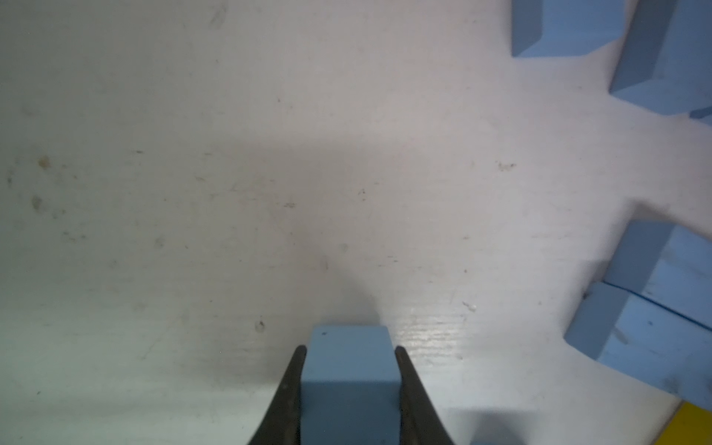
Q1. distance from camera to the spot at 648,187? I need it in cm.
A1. 10.4 cm

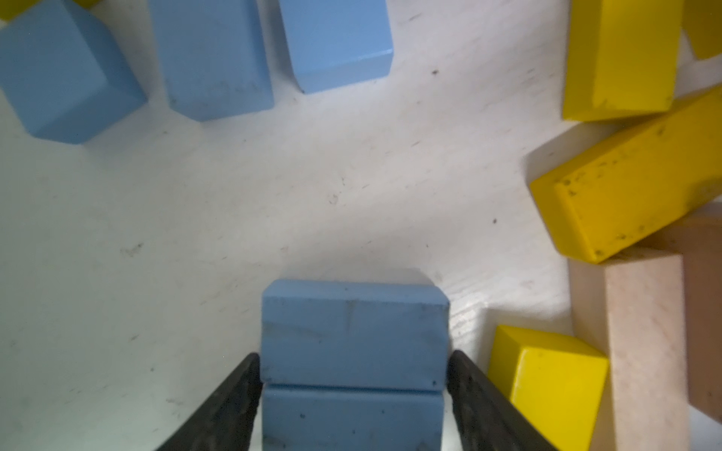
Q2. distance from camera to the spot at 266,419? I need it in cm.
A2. 8.0 cm

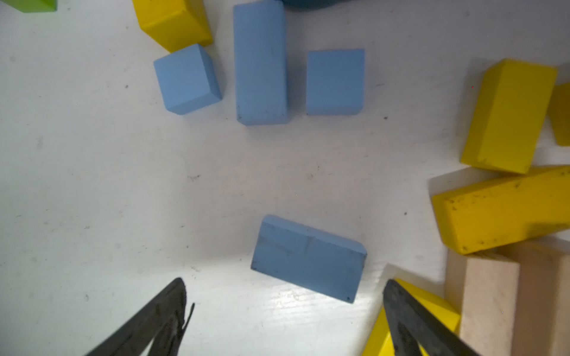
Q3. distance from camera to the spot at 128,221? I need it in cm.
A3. 14.1 cm

